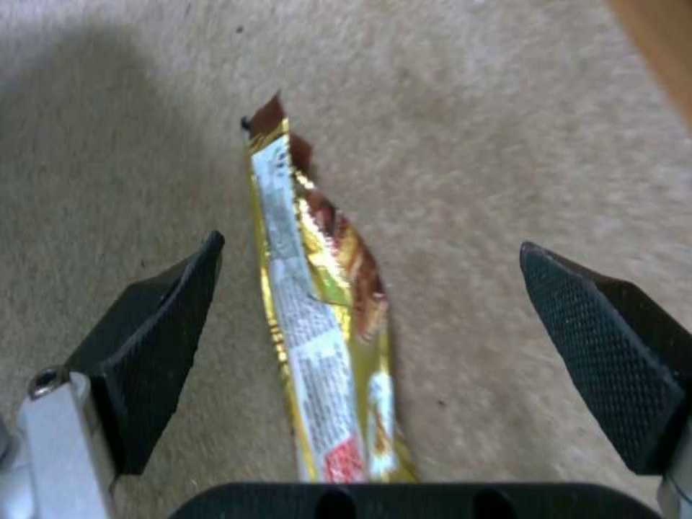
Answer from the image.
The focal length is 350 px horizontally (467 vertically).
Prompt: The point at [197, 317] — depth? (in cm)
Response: 10.5 cm

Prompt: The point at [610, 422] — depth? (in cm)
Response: 8.4 cm

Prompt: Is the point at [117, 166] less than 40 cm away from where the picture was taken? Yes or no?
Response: yes

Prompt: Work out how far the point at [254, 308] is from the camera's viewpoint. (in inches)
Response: 7.7 in

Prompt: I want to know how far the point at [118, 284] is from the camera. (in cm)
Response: 19.9 cm

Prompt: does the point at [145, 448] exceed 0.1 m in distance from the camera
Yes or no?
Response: no

